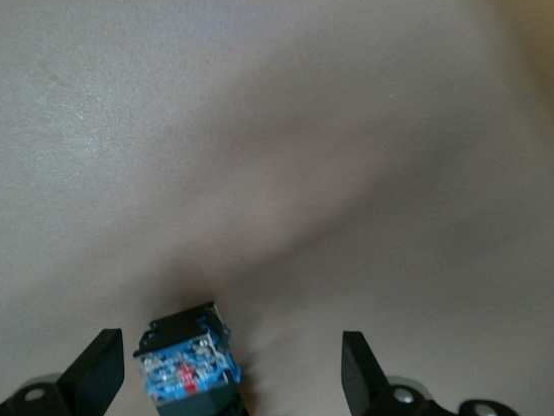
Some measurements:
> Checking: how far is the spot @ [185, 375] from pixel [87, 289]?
Approximately 6.2 centimeters.
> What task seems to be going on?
The gripper seems to be lining up to pick up a small object, though the photo alone doesn't confirm it.
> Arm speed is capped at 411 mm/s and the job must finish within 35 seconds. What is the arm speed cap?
411 mm/s
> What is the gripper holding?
It doesn't appear to be holding anything, as its fingers are open.
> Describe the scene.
A plain, pale greyish surface with soft shadows fills most of the view. Near the bottom, a small blue and black object with a red patch sits between two black gripper fingers.
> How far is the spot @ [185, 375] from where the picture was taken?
Approximately 15.5 centimeters.
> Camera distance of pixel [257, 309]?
Approximately 18.6 centimeters.
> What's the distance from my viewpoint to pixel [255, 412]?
Approximately 19.8 centimeters.
